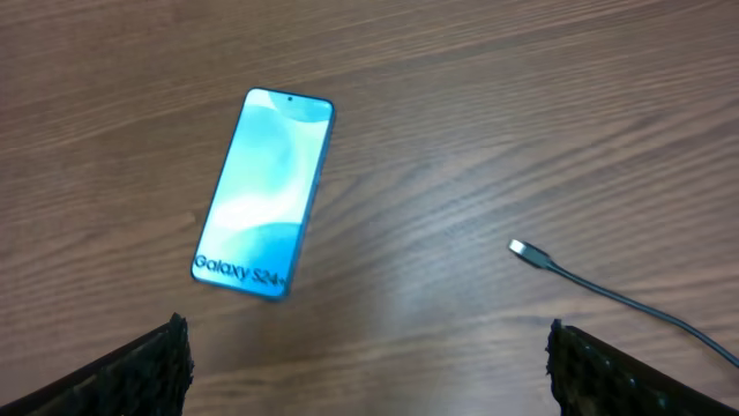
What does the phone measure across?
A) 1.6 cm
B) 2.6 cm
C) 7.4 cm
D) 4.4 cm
C
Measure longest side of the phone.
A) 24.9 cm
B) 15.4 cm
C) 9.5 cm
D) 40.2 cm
B
